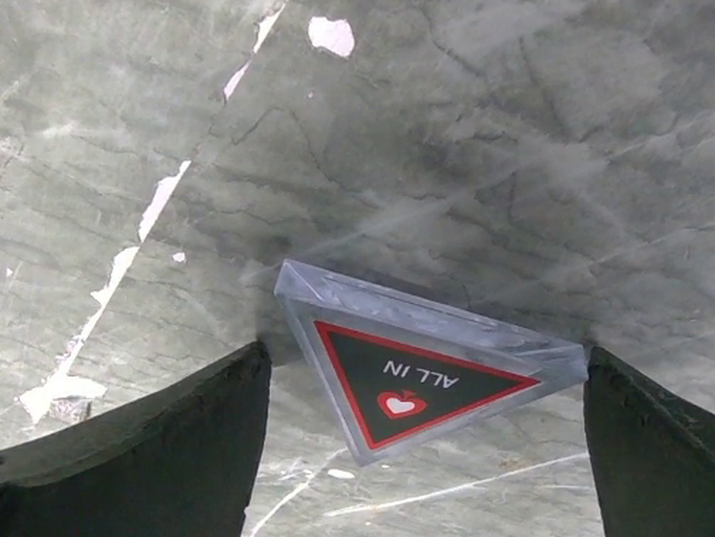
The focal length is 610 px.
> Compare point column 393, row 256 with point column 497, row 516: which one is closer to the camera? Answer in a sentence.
Between point column 497, row 516 and point column 393, row 256, the nearer to the camera turns out to be point column 393, row 256.
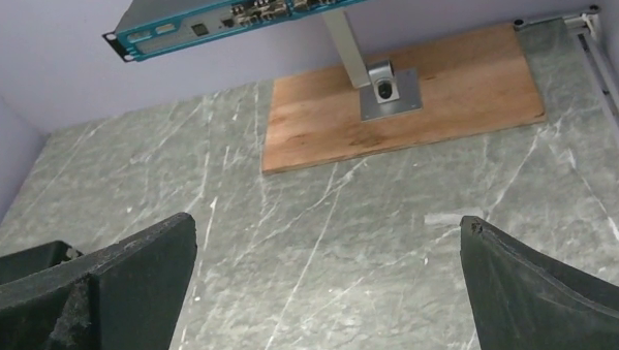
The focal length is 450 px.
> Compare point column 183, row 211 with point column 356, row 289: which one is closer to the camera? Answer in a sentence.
Between point column 356, row 289 and point column 183, row 211, the nearer to the camera turns out to be point column 356, row 289.
